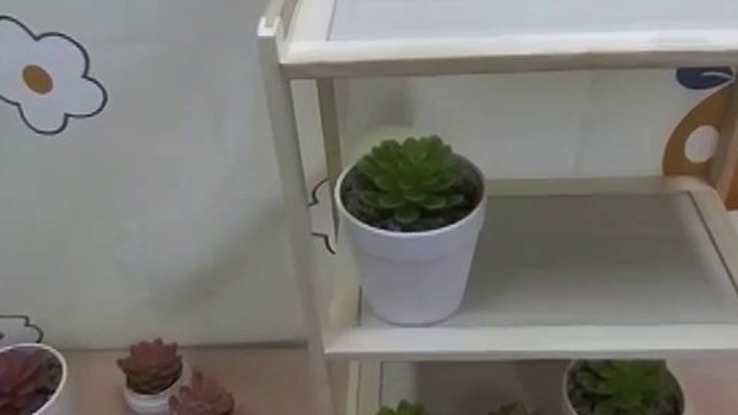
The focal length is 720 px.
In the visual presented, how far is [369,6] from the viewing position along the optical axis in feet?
1.207

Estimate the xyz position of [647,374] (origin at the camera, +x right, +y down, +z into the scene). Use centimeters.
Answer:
(20.2, 12.0, 51.8)

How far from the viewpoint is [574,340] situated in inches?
17.73

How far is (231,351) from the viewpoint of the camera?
72.8 centimetres

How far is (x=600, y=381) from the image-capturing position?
52.6 centimetres

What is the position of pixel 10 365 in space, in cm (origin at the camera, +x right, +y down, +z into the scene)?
(-29.8, 13.1, 60.4)

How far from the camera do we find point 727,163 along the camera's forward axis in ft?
1.788

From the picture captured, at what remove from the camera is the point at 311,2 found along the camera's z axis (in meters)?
0.378

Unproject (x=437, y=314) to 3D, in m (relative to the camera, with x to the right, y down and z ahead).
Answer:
(0.044, 0.069, 0.462)

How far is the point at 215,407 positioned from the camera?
0.602 metres

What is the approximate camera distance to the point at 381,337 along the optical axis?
45.6cm

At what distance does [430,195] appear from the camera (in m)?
0.409
